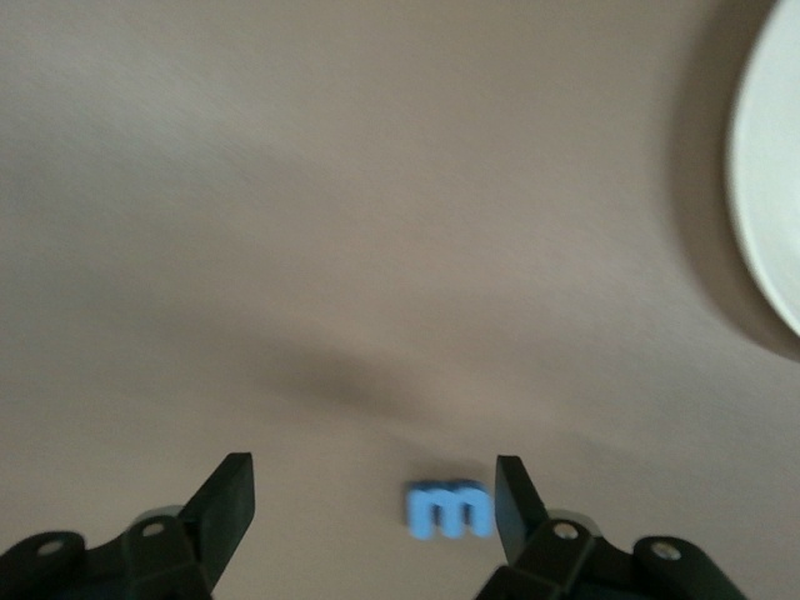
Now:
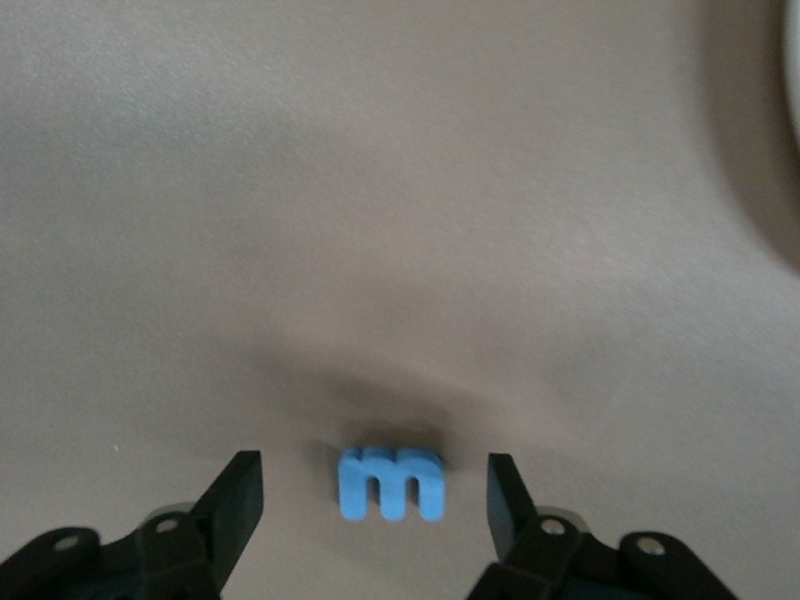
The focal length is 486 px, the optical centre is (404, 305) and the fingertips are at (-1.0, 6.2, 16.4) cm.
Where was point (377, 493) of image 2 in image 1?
[437, 517]
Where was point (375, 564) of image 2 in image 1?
[437, 573]
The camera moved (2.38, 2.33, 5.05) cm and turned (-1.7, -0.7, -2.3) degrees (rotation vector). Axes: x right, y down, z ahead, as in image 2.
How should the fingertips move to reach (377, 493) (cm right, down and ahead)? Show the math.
In image 1: (437, 517)
Lens distortion: small
Without the rotation = (437, 517) rotated by (1.7, 0.7, 2.3) degrees = (434, 501)
Parallax in x = 434 - 377 = 57 px
Pixels from centre = 434 - 404 = 30 px
Depth = (focal length * move right - pixels from centre * move ahead) / parallax = (486 * 2.38 - 30 * 5.05) / 57 = (1156.68 - 151.5) / 57 = 1005.18 / 57 = 17.6 cm
Right of the camera = (x - centre x) * depth / focal length = (377 - 404) * 17.6 / 486 = -1.0 cm
Down from the camera = (y - centre y) * depth / focal length = (493 - 305) * 17.6 / 486 = 6.8 cm
From the fingertips = (right, down, depth) - fingertips = (-1.0, 6.8, 17.6) - (-1.0, 6.2, 16.4) = (0.0, 0.6, 1.2) cm
Is that point where the fingertips would close? maybe
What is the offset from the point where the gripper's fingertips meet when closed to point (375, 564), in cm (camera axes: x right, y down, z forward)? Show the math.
In image 1: (437, 573)
Lens distortion: small
Without the rotation = (437, 573) rotated by (1.7, 0.7, 2.3) degrees = (432, 556)
Parallax in x = 432 - 375 = 57 px
Pixels from centre = 432 - 404 = 28 px
Depth = (focal length * move right - pixels from centre * move ahead) / parallax = (486 * 2.38 - 28 * 5.05) / 57 = (1156.68 - 141.4) / 57 = 1015.28 / 57 = 17.8 cm
Right of the camera = (x - centre x) * depth / focal length = (375 - 404) * 17.8 / 486 = -1.1 cm
Down from the camera = (y - centre y) * depth / focal length = (564 - 305) * 17.8 / 486 = 9.5 cm
From the fingertips = (right, down, depth) - fingertips = (-1.1, 9.5, 17.8) - (-1.0, 6.2, 16.4) = (-0.1, 3.3, 1.4) cm
Is that point where the fingertips would close? no
